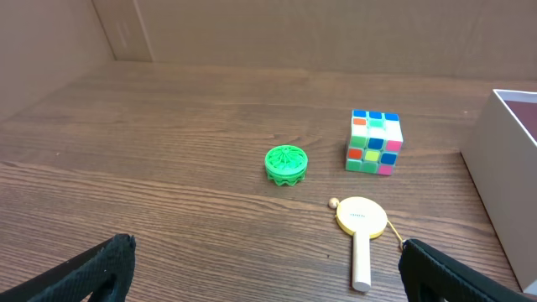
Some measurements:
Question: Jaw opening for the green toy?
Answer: 4.8 centimetres

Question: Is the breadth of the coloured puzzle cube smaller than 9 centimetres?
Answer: Yep

